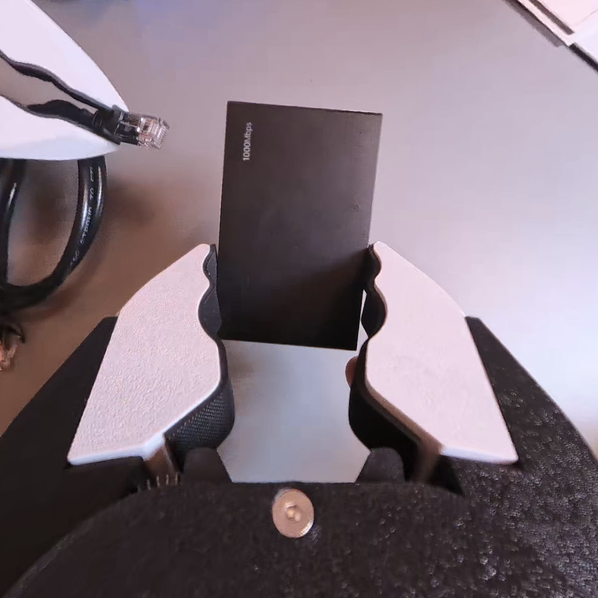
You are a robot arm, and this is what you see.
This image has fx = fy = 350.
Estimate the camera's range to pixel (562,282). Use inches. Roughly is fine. The depth is 7 inches.
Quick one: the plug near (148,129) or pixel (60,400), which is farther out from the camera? The plug near (148,129) is further away.
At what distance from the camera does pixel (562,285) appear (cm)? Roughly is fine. About 19 centimeters.
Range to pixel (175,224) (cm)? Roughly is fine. Somewhere near 21 centimeters.
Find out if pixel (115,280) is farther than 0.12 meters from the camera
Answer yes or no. Yes
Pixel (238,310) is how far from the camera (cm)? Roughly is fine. Depth: 12 centimeters.
